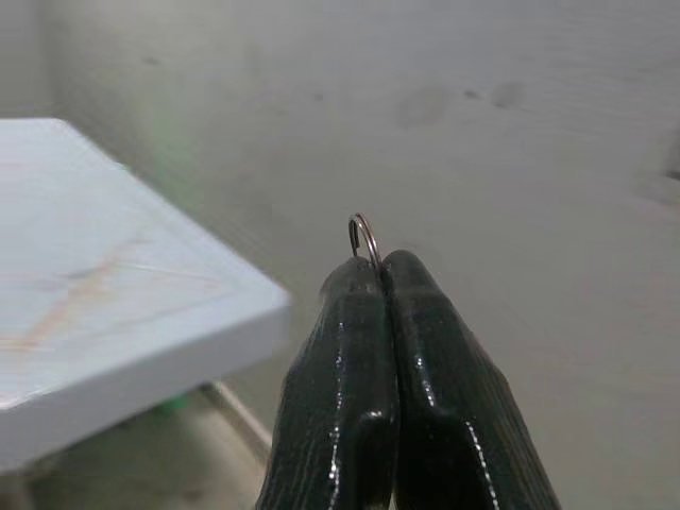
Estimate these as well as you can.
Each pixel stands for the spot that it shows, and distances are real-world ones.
Q: What's the length of the vector from pixel <70, 358> to pixel <193, 189>?
A: Approximately 721 mm.
Q: depth of pixel <193, 189>
A: Approximately 923 mm.
Q: Which one is closer to the lens, pixel <434, 86> or pixel <408, 421>, in this image?
A: Pixel <408, 421>.
Q: Tell which is farther away: pixel <157, 47> or pixel <70, 358>.
A: Pixel <157, 47>.
Q: From this vantage point, how far off is pixel <197, 24>?
A: Approximately 811 mm.
Q: Along the viewing direction, how far away is pixel <68, 491>?
A: Approximately 866 mm.
Q: Tell me the distance between pixel <197, 24> and pixel <434, 86>.
A: Approximately 580 mm.
